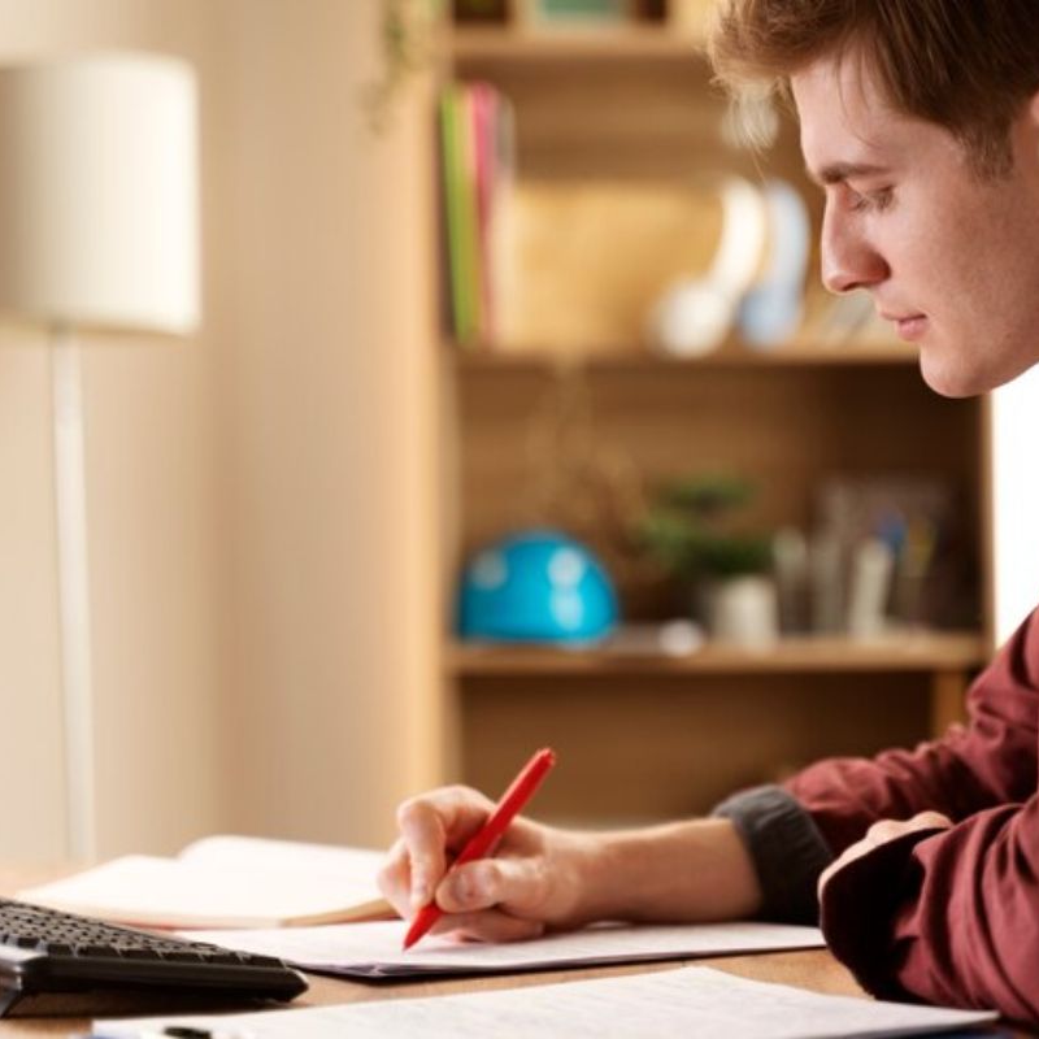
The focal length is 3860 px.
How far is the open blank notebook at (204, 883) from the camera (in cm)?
285.5
